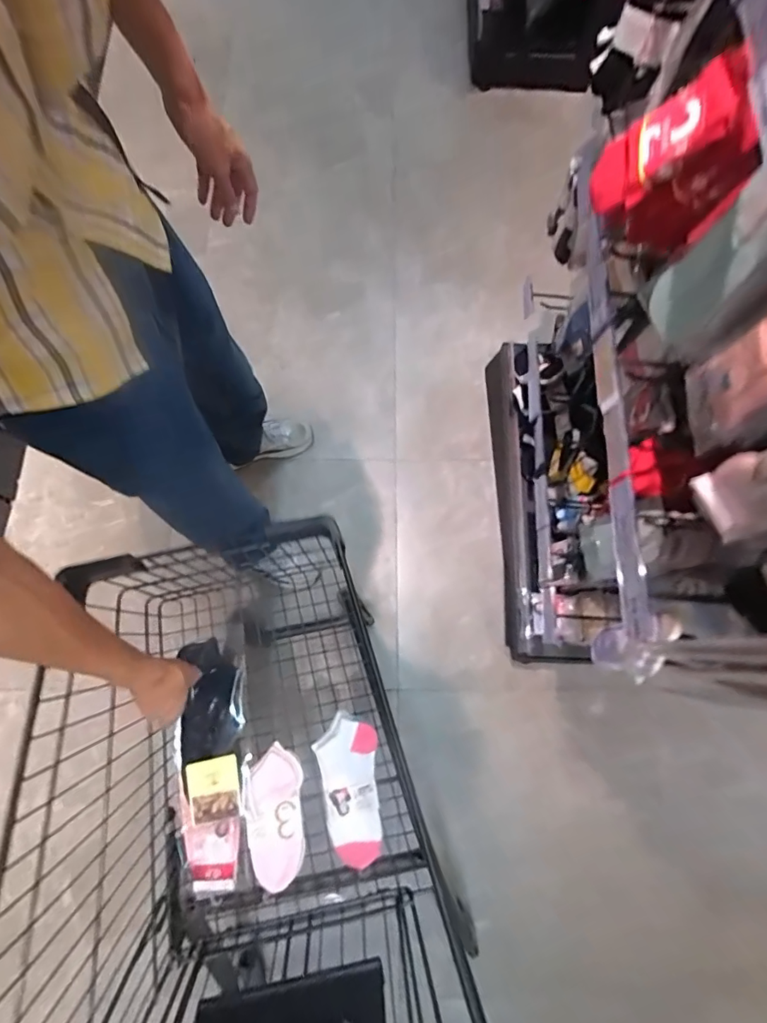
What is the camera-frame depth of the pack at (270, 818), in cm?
68.0
